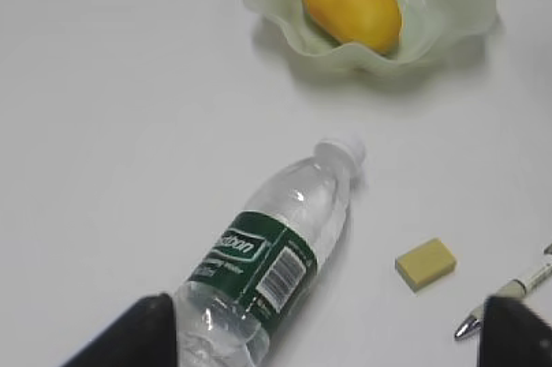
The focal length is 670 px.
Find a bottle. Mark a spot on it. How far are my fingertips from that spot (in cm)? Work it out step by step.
Where the fingertips would meet: pixel (323, 339), depth ≈ 12.0 cm
Bottle: pixel (257, 273), depth ≈ 35.8 cm
Ahead = object depth - fingertip depth = 35.8 - 12.0 = 23.8 cm
Right of the fingertips ≈ -3.1 cm
Down from the fingertips ≈ 2.8 cm
Total distance = √(ahead² + right² + down²) = √(23.8² + (-3.1)² + 2.8²) = 24.2 cm
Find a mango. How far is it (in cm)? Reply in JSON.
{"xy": [347, 0], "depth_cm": 53.4}
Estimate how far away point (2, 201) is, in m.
0.460
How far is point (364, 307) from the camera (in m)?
0.409
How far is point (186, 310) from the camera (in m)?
0.354
